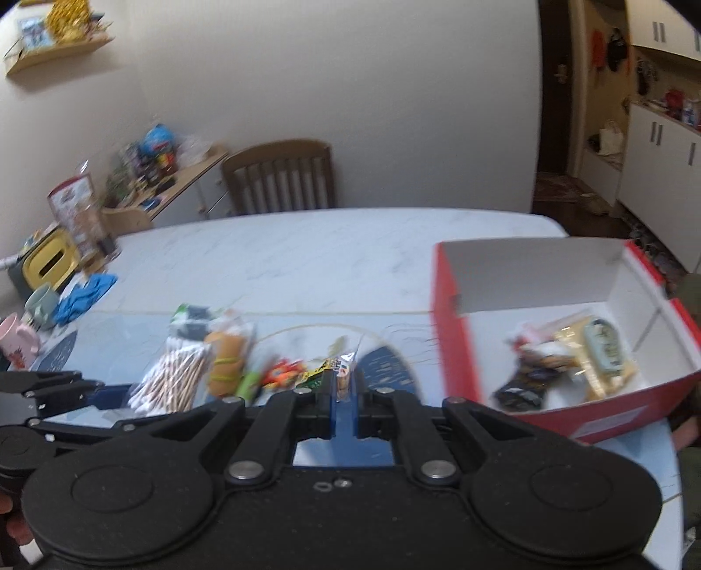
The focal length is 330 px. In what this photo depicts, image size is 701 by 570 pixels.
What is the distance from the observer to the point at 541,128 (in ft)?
7.20

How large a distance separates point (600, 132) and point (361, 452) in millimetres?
3120

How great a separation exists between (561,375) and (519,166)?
1156 millimetres

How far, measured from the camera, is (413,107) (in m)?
1.03

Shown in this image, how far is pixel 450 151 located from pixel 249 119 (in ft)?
2.60

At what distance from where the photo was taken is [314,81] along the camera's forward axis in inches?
39.10

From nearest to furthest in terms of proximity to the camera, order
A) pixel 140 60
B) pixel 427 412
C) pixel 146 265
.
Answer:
pixel 427 412
pixel 146 265
pixel 140 60

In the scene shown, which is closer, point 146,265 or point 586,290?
point 586,290

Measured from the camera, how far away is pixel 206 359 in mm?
249

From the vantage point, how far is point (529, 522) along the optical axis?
0.04 meters

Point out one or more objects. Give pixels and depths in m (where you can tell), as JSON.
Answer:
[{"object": "red box", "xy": [455, 341]}, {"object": "pink mug", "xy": [13, 341]}, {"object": "grey mug", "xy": [42, 304]}, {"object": "small snack packet", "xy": [343, 369]}, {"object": "marble table", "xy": [307, 254], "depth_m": 0.543}, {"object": "green tube", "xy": [247, 384], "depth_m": 0.328}]

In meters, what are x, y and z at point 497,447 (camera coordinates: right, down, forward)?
(0.034, 0.032, 0.061)

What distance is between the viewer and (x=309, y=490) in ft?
0.17

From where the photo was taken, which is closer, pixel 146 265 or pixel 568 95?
pixel 146 265

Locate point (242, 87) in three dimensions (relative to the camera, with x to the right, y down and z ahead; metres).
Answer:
(-0.389, -0.813, 1.011)

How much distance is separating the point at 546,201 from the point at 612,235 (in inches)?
24.44

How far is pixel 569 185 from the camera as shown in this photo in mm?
2263

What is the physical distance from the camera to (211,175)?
1082 mm
